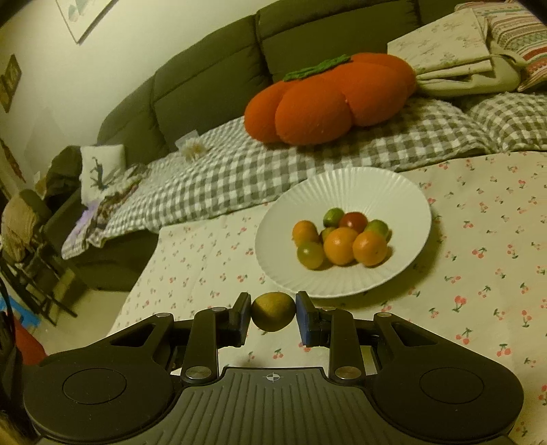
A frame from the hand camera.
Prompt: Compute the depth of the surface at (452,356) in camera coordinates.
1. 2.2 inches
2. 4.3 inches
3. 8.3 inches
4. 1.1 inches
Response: 1. 2.2 inches

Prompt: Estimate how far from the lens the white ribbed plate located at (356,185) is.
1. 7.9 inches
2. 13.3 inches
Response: 2. 13.3 inches

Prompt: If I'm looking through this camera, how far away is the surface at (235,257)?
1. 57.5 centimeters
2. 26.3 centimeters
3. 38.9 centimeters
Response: 3. 38.9 centimeters

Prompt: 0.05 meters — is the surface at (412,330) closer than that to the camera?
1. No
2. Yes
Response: 1. No

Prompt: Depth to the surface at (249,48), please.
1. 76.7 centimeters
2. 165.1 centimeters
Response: 1. 76.7 centimeters

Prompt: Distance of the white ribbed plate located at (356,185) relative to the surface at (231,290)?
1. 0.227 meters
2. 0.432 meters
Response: 1. 0.227 meters

